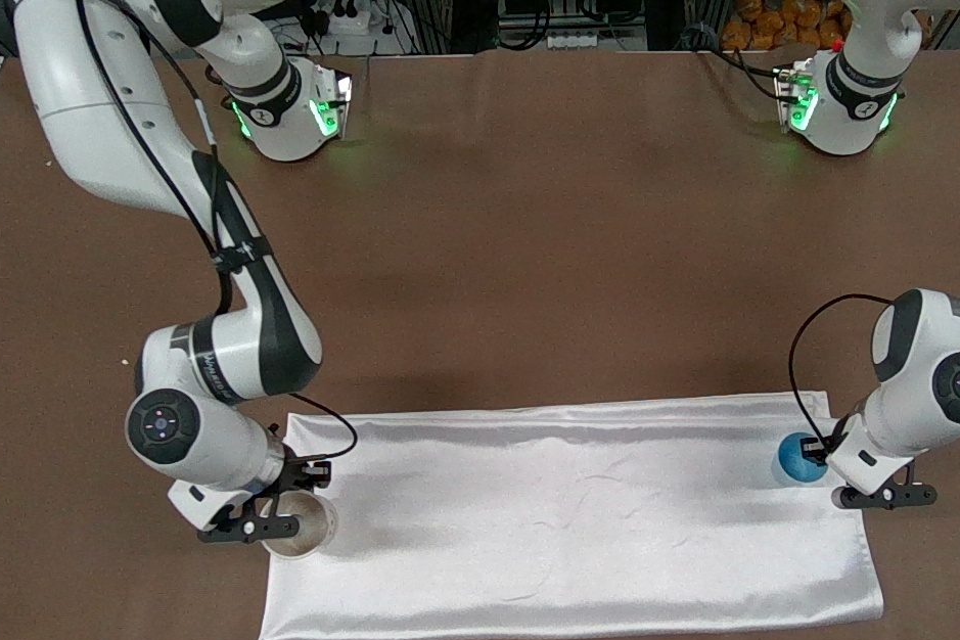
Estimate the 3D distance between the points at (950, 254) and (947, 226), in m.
0.059
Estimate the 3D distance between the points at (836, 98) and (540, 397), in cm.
72.2
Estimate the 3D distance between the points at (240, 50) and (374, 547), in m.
0.797
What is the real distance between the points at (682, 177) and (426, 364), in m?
0.584
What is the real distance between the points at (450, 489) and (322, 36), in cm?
183.6
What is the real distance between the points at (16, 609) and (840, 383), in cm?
132.2
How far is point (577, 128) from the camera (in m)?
1.281
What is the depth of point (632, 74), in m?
1.322
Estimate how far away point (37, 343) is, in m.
1.160
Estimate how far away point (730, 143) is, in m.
1.279
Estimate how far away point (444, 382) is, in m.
1.129
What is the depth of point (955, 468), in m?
1.054
